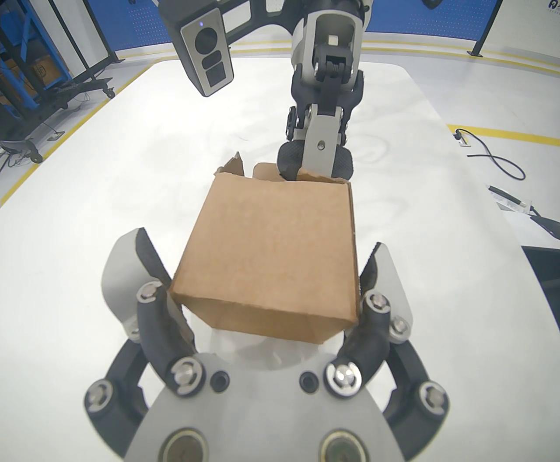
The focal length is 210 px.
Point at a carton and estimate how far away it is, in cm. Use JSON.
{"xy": [271, 246], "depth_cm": 9.8}
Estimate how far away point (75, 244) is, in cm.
20.2
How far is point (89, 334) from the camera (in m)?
0.154
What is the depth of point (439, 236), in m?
0.193
